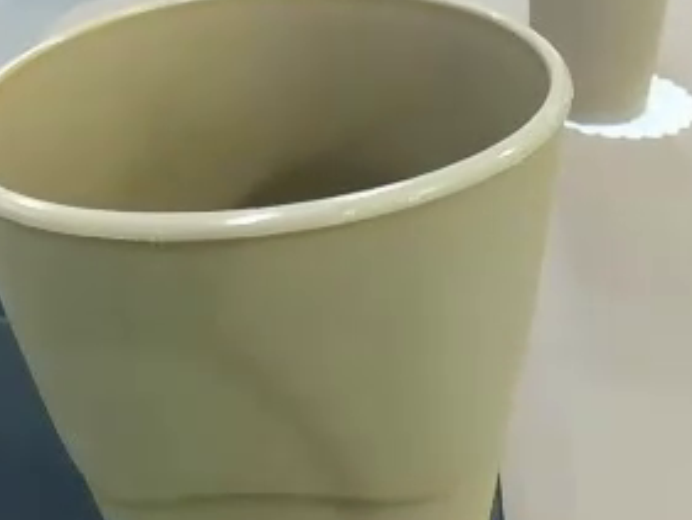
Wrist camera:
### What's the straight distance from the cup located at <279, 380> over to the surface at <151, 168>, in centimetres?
7.1

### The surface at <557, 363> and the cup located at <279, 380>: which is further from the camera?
surface at <557, 363>

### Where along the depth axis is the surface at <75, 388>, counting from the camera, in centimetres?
11.2

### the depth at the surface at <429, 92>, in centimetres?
14.8

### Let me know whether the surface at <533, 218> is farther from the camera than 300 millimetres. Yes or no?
no

